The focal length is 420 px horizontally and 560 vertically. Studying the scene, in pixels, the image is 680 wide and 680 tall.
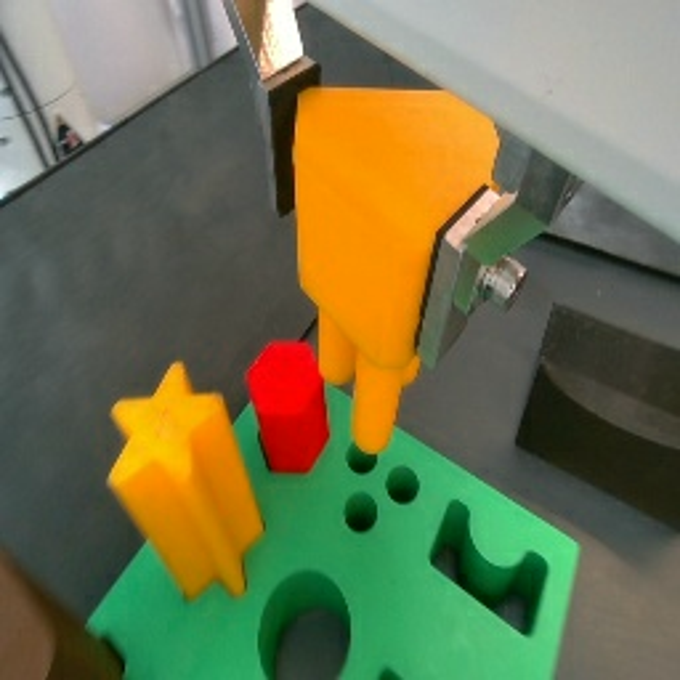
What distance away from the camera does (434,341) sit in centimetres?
13.3

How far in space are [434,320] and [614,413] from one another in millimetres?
303

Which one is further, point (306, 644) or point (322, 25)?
point (322, 25)

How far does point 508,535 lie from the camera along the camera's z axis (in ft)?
0.834

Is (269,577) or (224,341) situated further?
(224,341)

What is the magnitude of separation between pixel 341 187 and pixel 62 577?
11.13 inches

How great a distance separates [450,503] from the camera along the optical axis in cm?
27.0

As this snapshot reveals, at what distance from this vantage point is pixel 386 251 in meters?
0.124

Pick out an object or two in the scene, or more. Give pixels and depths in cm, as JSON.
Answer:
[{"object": "board", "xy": [506, 628], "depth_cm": 22.7}]

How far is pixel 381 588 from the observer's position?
244 millimetres

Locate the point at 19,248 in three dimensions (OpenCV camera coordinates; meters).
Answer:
(-0.220, -0.050, 0.290)

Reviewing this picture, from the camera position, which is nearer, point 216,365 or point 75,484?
point 75,484

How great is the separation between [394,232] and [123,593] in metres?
0.243

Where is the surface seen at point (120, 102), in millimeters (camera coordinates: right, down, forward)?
(-442, -378, 863)

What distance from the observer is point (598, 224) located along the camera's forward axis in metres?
0.453

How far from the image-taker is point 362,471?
31.9 cm

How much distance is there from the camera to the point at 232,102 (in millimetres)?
411

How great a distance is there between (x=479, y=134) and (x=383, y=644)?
199 mm
